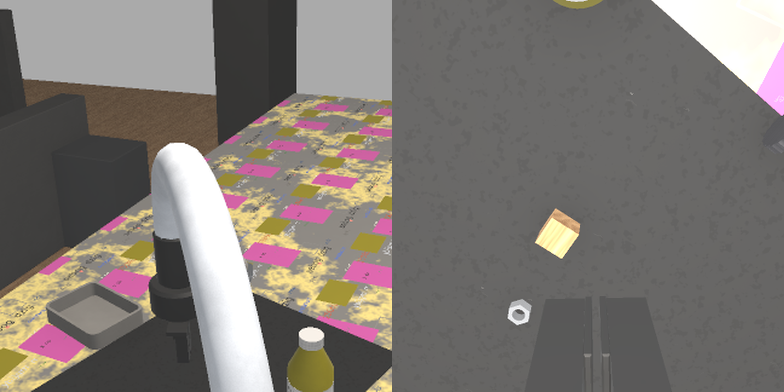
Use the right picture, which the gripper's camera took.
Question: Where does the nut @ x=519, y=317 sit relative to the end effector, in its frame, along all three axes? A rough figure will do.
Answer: left: 6 cm, down: 10 cm, forward: 13 cm

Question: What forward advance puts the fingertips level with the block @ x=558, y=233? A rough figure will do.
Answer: approximately 11 cm

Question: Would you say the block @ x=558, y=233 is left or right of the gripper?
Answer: left

